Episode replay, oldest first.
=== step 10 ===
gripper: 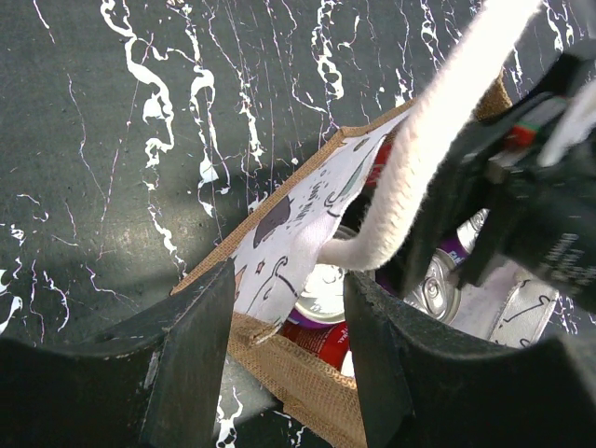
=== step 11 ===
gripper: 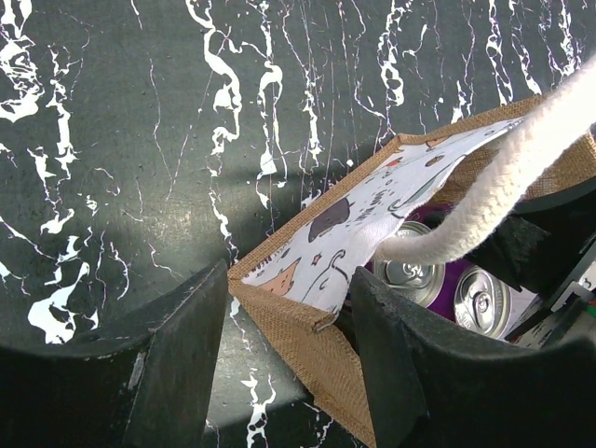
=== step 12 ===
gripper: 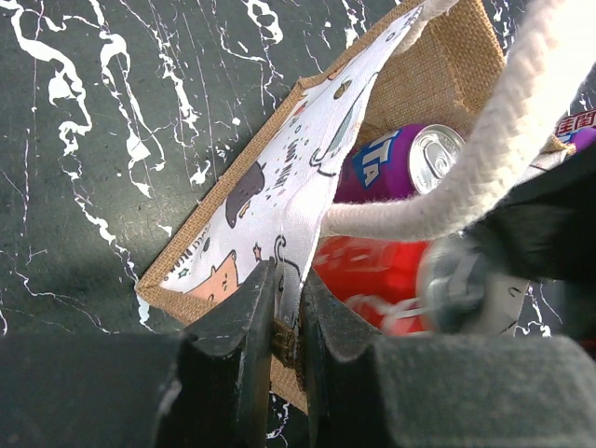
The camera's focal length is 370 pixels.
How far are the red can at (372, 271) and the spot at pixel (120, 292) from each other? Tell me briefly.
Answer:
I'd say 7.3 inches.
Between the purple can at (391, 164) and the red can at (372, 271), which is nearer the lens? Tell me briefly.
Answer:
Pretty sure it's the red can.
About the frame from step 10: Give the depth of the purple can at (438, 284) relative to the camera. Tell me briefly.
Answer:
I'd say 9.3 inches.
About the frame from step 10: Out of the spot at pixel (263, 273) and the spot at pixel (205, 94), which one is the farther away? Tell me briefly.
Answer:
The farther one is the spot at pixel (205, 94).
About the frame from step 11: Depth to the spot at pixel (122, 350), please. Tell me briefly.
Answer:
Estimated at 2.4 inches.
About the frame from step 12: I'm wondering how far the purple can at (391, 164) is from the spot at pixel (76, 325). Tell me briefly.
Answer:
9.0 inches or so.
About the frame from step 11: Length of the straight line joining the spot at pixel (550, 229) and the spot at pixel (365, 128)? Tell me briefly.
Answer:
My estimate is 7.7 inches.
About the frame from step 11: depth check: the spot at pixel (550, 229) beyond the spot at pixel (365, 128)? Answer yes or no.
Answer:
no
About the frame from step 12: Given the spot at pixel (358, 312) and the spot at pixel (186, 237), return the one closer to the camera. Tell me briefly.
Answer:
The spot at pixel (358, 312).
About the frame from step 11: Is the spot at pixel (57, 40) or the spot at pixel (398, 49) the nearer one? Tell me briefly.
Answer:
The spot at pixel (57, 40) is nearer.
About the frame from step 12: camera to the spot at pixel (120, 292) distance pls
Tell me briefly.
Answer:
The camera is 9.9 inches from the spot at pixel (120, 292).
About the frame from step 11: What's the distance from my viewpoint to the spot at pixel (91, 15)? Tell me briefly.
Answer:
The camera is 9.9 inches from the spot at pixel (91, 15).
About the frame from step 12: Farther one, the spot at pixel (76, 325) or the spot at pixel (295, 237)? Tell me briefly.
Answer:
That would be the spot at pixel (76, 325).
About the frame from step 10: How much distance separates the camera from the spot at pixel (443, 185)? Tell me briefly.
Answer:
Approximately 5.2 inches.
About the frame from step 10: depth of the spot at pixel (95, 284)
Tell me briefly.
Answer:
Around 9.8 inches.
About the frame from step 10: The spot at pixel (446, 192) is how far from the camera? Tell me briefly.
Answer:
Estimated at 5.2 inches.
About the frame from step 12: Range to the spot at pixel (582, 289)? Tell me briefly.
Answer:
Close to 6.2 inches.
